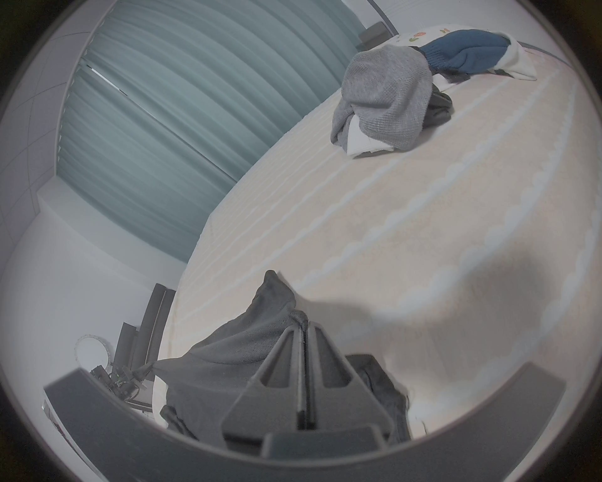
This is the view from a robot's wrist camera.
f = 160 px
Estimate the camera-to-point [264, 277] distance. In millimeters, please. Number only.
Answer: 240
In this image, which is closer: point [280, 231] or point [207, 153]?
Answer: point [280, 231]
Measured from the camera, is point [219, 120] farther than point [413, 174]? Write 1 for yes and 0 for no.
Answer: 1
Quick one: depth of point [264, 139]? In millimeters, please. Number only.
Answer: 1193
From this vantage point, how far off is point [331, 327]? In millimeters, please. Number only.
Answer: 140
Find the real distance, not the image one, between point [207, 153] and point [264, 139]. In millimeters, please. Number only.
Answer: 528
